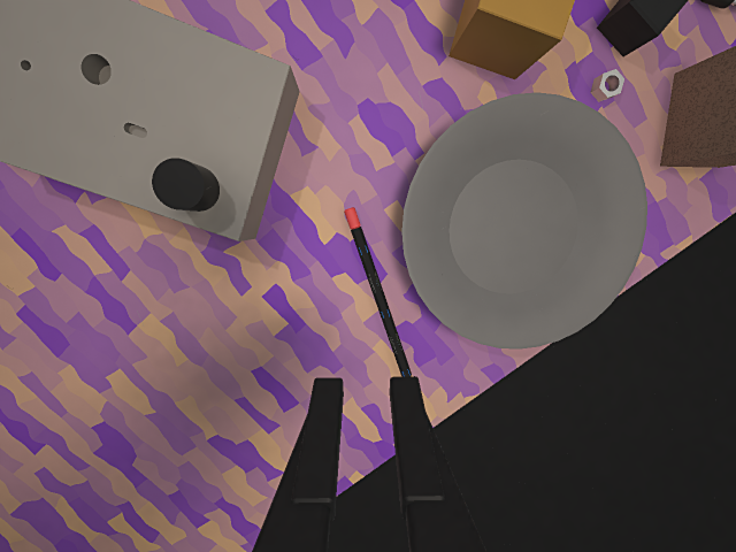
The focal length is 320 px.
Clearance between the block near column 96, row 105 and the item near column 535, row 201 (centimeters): 9 cm
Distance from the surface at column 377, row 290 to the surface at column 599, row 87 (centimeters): 21 cm
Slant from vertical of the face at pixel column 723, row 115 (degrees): 0 degrees
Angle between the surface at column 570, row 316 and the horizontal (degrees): 27 degrees
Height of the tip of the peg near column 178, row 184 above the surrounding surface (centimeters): 2 cm
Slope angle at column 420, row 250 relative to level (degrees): 27 degrees
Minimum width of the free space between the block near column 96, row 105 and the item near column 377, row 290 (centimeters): 5 cm
